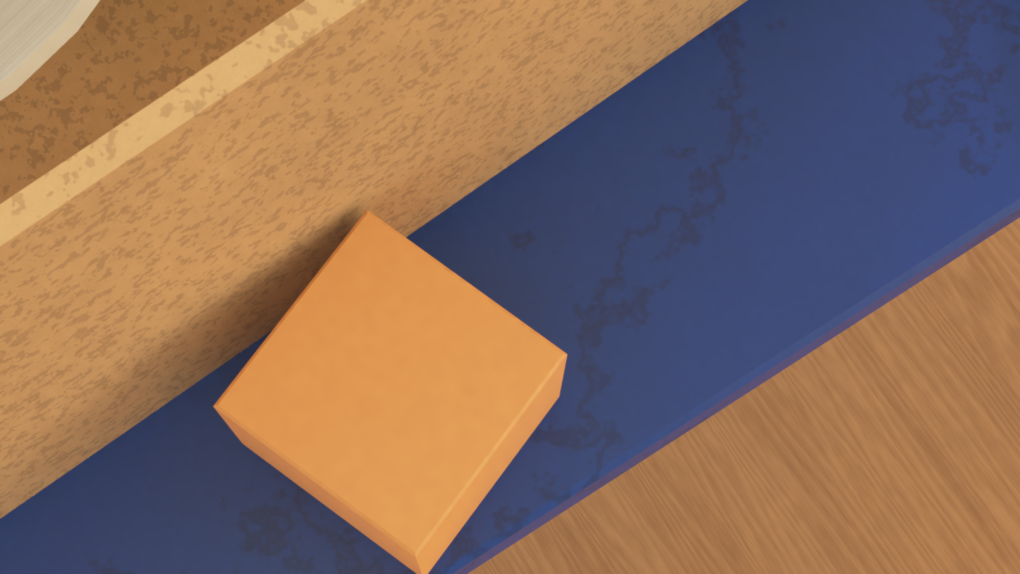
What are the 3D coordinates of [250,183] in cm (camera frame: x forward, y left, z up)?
(40.9, 5.2, 2.1)

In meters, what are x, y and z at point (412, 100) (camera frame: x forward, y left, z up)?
(0.430, 0.021, 0.040)

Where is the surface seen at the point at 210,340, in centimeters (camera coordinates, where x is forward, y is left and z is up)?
(49.3, 7.3, -1.3)

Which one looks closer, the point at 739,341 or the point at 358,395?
the point at 358,395

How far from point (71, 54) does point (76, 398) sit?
115mm

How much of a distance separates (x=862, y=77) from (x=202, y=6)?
0.18m

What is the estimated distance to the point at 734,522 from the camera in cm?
114.7

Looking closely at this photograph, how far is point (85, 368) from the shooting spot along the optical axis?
44.6 centimetres

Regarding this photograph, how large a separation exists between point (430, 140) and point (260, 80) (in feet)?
0.35

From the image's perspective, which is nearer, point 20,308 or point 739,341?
point 20,308

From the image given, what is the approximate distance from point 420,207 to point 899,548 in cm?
69.9

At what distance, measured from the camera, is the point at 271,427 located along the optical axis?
1.502 ft

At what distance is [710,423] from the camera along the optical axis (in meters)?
1.16

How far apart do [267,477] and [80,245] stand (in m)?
0.15

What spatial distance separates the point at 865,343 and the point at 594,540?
0.638ft

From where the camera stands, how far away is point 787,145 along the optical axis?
53.5 centimetres

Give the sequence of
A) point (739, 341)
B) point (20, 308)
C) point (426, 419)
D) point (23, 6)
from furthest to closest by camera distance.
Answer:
point (739, 341) → point (426, 419) → point (23, 6) → point (20, 308)

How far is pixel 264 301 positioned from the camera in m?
0.49

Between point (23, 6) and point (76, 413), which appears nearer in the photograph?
point (23, 6)

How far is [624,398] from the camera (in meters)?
0.52

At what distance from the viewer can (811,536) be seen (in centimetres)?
114.6

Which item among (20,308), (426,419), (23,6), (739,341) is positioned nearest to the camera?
(20,308)

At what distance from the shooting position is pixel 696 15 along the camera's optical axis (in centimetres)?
52.3
